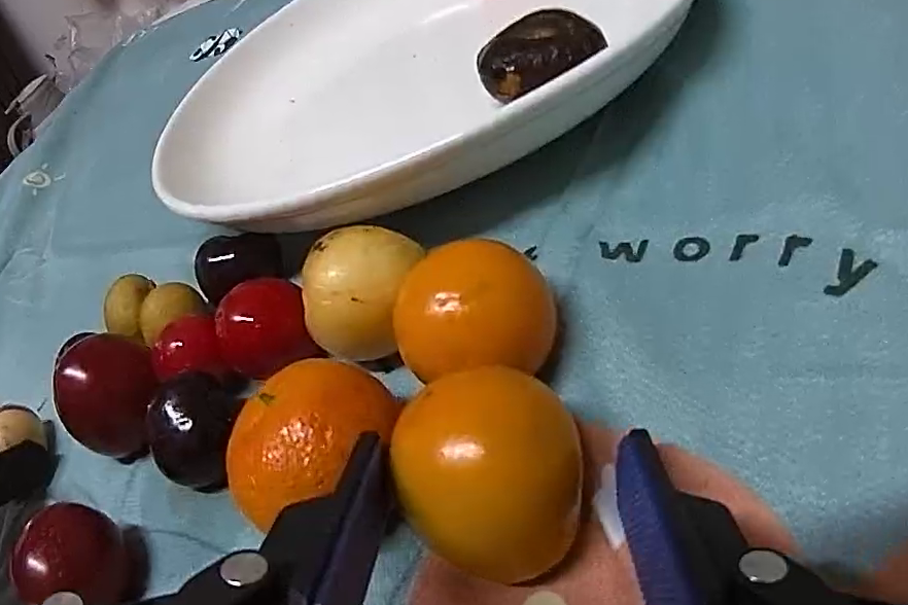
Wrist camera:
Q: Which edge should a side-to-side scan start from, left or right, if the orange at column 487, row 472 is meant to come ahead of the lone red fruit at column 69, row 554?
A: right
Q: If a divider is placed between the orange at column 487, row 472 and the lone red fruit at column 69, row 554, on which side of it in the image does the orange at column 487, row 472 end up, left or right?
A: right
